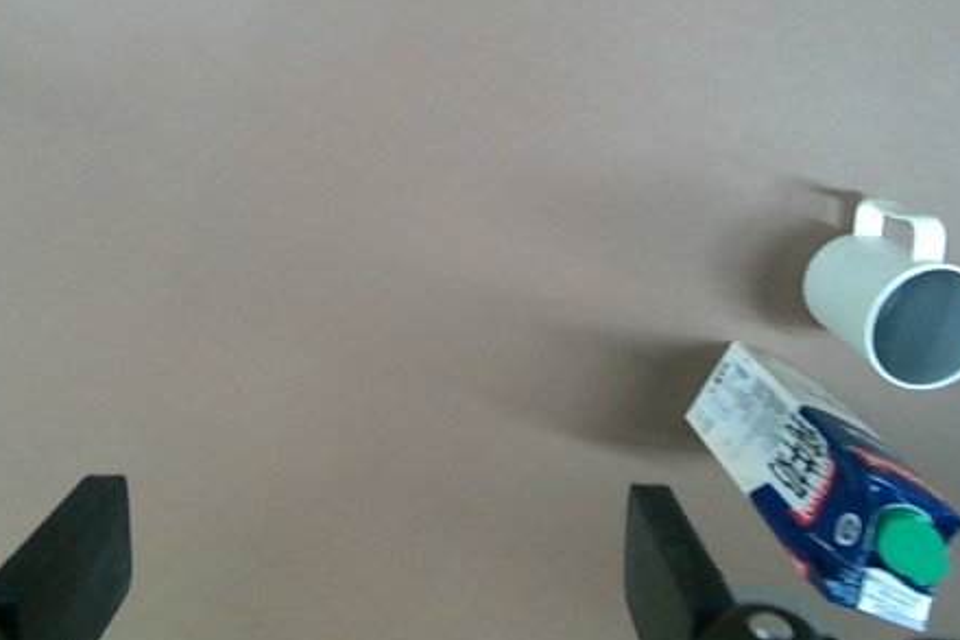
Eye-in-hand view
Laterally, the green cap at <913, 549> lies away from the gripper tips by 10.2 in to the right.
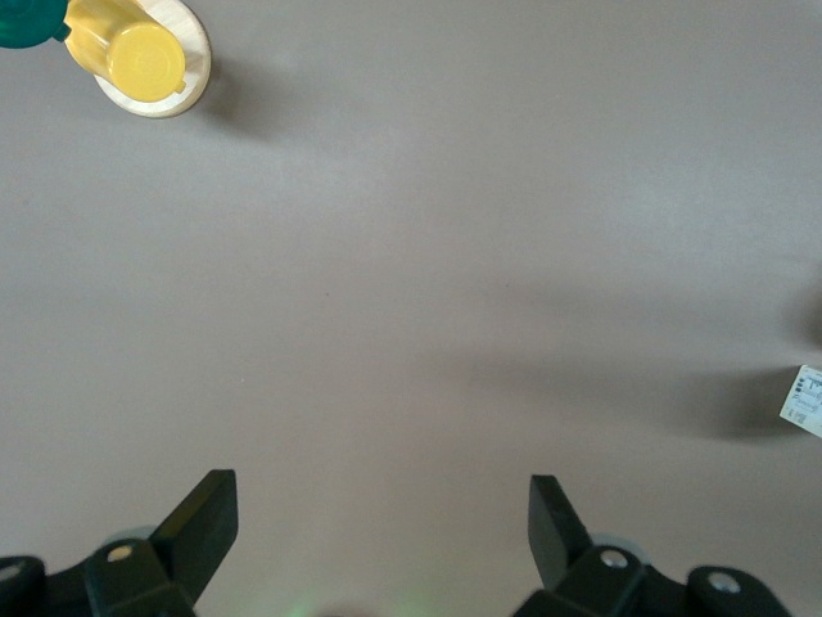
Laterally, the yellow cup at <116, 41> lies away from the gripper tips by 9.1 in to the left.
